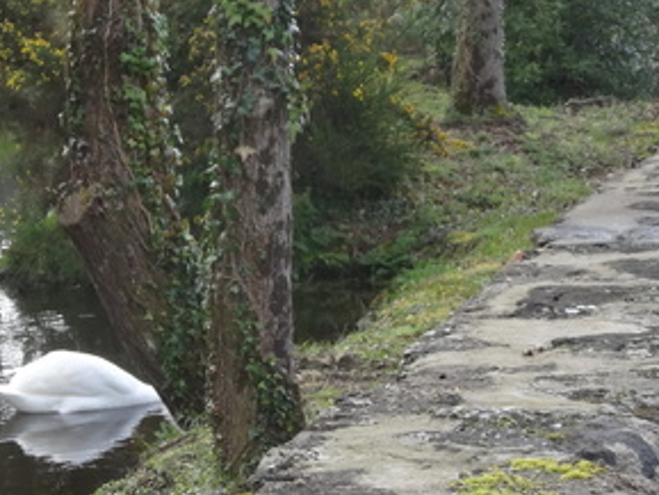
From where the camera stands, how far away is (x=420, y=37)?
2036 cm

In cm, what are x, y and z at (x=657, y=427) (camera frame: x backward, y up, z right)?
(-392, -40, 73)

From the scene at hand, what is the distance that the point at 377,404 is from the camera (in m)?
4.24

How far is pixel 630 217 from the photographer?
6.97 meters

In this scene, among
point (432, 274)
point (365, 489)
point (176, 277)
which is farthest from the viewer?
point (432, 274)

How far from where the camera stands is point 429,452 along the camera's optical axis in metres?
3.76

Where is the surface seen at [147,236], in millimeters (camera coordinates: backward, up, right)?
(-9538, 63, -1002)

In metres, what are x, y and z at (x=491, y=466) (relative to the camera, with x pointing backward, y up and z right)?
(-3.60, -0.45, 0.33)

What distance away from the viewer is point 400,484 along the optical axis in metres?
3.51

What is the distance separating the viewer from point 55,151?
15.4 m

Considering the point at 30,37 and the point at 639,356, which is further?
the point at 30,37

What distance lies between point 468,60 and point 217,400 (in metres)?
10.0

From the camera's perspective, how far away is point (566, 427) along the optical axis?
151 inches

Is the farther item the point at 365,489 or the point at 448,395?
the point at 448,395

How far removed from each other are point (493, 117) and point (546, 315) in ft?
40.7

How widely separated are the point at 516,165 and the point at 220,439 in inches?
331

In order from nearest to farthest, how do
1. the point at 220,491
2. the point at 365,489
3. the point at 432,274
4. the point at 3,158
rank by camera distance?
the point at 365,489
the point at 220,491
the point at 432,274
the point at 3,158

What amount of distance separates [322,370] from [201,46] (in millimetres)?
5257

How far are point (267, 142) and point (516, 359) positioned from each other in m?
3.05

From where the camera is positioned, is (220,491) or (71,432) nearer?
(220,491)

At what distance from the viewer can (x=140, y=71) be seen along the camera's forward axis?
30.2ft

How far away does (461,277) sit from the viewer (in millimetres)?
12109

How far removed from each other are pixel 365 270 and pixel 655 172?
687cm
